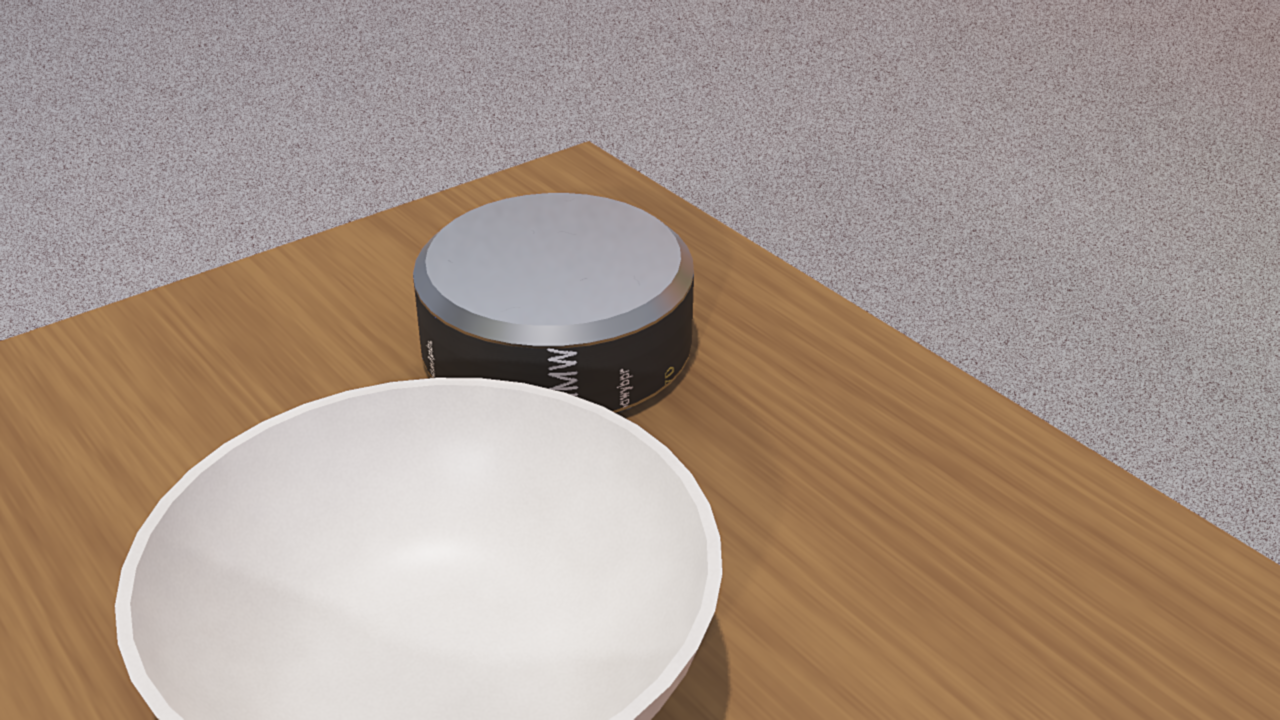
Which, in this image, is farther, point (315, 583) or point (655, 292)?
point (655, 292)

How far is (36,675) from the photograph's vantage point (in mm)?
339

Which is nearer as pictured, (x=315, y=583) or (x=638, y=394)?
(x=315, y=583)

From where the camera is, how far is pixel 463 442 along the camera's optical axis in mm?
368

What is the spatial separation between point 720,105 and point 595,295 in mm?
1646

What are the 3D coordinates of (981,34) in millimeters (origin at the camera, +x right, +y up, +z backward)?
(536, 511, -2230)

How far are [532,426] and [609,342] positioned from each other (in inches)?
1.85

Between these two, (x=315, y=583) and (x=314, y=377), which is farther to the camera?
(x=314, y=377)

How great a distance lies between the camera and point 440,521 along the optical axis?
0.367m

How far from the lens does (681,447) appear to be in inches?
16.15

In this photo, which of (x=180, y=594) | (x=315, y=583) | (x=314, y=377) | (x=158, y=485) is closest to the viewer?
(x=180, y=594)

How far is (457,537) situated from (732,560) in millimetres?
72

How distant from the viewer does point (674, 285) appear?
41.8 centimetres

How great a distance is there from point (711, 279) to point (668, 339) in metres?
0.072

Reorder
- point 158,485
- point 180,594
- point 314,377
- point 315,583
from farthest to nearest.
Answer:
point 314,377, point 158,485, point 315,583, point 180,594

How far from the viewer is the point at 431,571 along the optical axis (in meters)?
0.362

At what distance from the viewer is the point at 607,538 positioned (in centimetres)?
35.3

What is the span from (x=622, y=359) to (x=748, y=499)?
0.178ft

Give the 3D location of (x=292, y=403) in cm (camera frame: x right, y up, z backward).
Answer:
(-10.4, -1.3, -42.7)

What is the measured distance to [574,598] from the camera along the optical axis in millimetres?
351

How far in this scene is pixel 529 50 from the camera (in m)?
2.171

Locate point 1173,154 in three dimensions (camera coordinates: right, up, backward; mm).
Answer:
(713, 275, -1900)

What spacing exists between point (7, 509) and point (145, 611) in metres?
0.105
